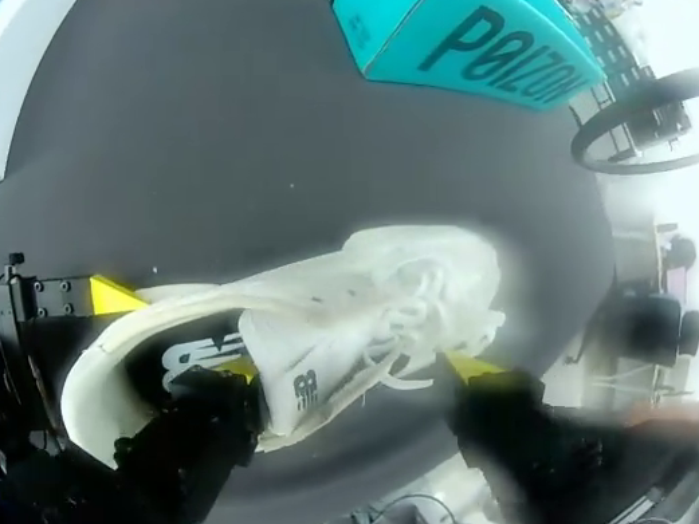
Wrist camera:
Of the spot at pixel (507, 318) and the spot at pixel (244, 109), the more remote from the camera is the spot at pixel (507, 318).
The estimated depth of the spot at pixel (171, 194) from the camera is 6.8 in.
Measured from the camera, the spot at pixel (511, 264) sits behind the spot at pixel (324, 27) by 2.4 in.
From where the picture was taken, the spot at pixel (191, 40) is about 6.9 in away.
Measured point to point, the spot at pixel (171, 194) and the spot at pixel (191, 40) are 6.4 in apart.
